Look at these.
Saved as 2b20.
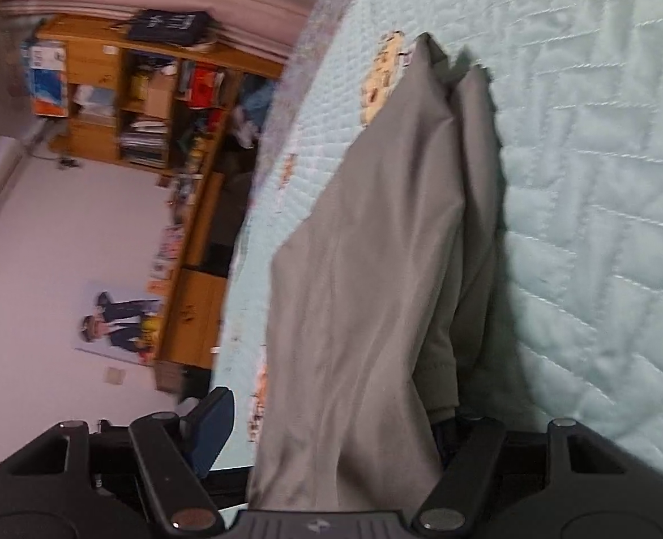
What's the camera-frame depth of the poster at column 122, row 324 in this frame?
2.09 m
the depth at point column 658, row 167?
0.07 m
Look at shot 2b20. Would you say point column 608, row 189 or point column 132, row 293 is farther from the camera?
Point column 132, row 293
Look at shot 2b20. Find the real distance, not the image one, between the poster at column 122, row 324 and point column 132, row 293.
0.20 m
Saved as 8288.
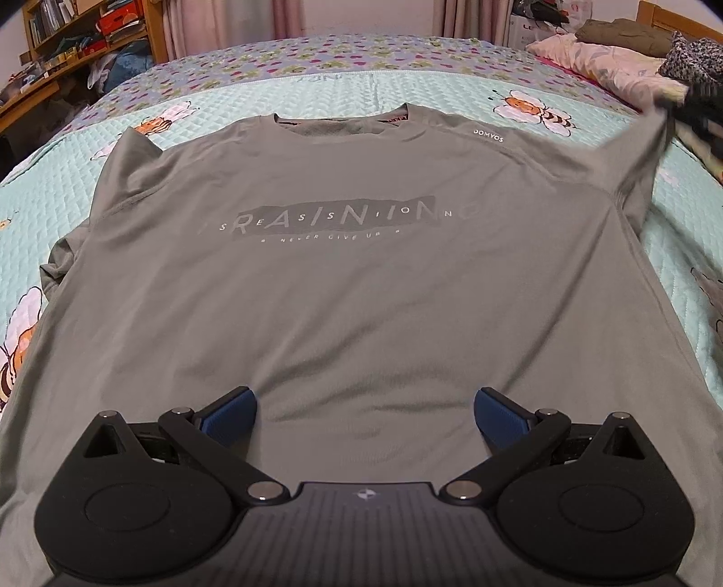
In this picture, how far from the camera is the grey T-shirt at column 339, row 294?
0.17 m
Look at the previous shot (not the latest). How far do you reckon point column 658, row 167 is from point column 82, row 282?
2.55 m
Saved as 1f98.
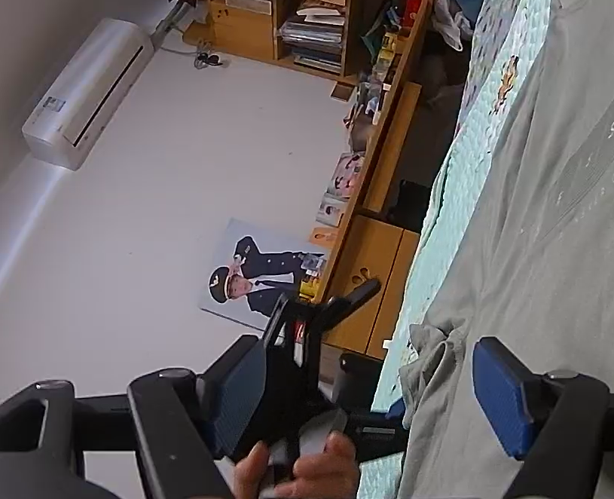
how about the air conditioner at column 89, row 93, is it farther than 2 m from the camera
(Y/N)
Y
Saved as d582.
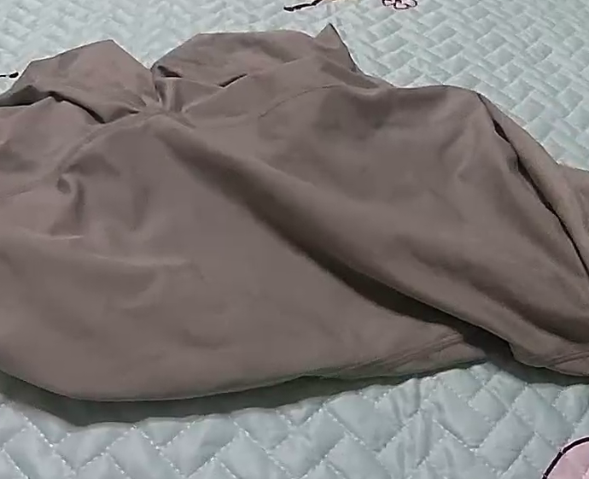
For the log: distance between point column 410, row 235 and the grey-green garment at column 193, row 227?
0.10 m
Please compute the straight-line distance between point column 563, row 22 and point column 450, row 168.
0.30 m
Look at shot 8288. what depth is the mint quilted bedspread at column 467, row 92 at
0.41 m
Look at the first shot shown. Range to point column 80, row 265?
2.17 m
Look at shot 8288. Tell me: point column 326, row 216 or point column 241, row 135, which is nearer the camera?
Point column 326, row 216
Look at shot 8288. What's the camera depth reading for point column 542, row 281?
0.18 m
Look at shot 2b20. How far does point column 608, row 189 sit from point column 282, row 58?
2.37 m
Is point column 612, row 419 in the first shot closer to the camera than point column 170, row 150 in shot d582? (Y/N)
Y
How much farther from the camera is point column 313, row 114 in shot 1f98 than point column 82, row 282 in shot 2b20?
0.51 m
